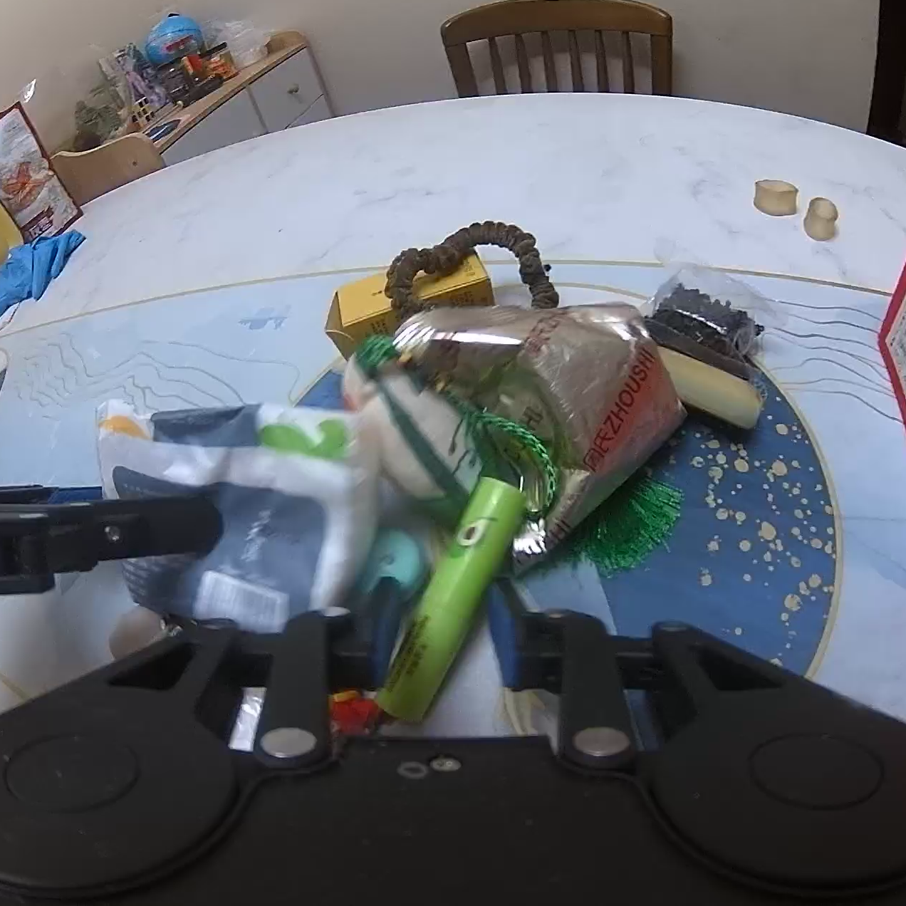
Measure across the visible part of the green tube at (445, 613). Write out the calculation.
Actual span: about 7.6 cm
Endpoints: (393, 718), (510, 485)
Span in pixels = sqrt((510 - 393)^2 + (718 - 485)^2) = 261 px
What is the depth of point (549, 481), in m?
0.17
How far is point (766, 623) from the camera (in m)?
0.15
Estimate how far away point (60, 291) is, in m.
0.44
